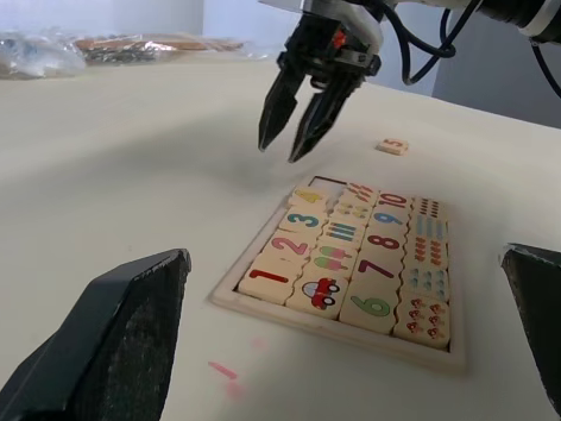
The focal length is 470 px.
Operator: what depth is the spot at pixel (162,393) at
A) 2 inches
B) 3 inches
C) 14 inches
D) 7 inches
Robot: B
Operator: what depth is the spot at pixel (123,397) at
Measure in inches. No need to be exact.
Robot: 3 inches
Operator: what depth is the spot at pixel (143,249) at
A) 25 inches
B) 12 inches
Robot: B
